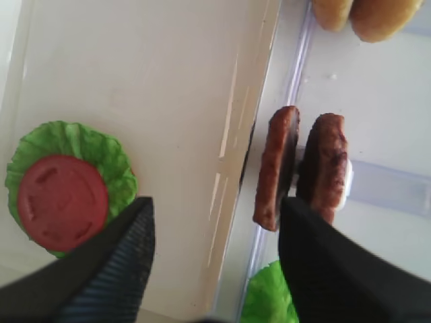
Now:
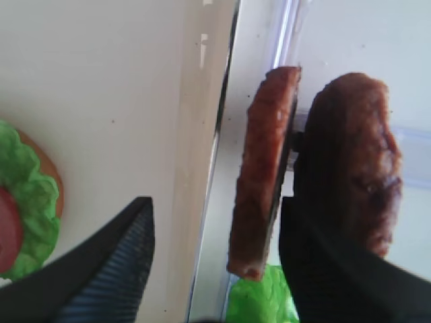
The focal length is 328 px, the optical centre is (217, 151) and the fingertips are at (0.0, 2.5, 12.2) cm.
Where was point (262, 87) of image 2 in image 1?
[274, 115]
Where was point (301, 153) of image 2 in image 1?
[301, 176]
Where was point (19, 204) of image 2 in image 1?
[109, 196]
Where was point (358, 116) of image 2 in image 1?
[326, 125]
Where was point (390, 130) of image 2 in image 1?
[342, 133]
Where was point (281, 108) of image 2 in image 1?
[284, 123]
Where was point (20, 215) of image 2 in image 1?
[108, 203]
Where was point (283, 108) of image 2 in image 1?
[285, 123]
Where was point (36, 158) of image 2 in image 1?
[129, 163]
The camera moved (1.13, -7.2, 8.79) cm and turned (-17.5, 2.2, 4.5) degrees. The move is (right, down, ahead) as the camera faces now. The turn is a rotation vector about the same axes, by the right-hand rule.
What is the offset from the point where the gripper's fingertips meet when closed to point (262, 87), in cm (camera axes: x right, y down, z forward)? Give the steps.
Same point in image 1: (274, 115)
Lens distortion: small
Without the rotation = (274, 115) rotated by (17.5, -2.2, -4.5) degrees = (258, 3)
Disparity in y = 3 − 87 = -84 px
Pixels from centre = 3 − 151 = -148 px
Depth = (focal length × move down − pixels from centre × move ahead) / disparity = (328 × (-7.2) − (-148) × 8.79) / (-84) = (-2361.6 − (-1300.92)) / (-84) = -1060.68 / (-84) = 12.6 cm
Right of the camera = (x − centre x) × depth / focal length = (262 − 217) × 12.6 / 328 = 1.7 cm
Down from the camera = (y − centre y) × depth / focal length = (87 − 151) × 12.6 / 328 = -2.5 cm
From the fingertips = (right, down, depth) − fingertips = (1.7, -2.5, 12.6) − (0.0, 2.5, 12.2) = (1.7, -5.0, 0.4) cm
Would closing now pinch that exact spot? no
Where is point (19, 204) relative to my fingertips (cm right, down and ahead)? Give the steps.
Same point in image 1: (109, 196)
Lens distortion: small
Without the rotation = (109, 196) rotated by (17.5, -2.2, -4.5) degrees = (95, 104)
Disparity in y = 104 − 204 = -100 px
Pixels from centre = 104 − 151 = -47 px
Depth = (focal length × move down − pixels from centre × move ahead) / disparity = (328 × (-7.2) − (-47) × 8.79) / (-100) = (-2361.6 − (-413.13)) / (-100) = -1948.47 / (-100) = 19.5 cm
Right of the camera ≈ -11.6 cm
Down from the camera ≈ 3.2 cm
From the fingertips = (right, down, depth) − fingertips = (-11.6, 3.2, 19.5) − (0.0, 2.5, 12.2) = (-11.6, 0.7, 7.3) cm
Would closing now pinch that exact spot? no
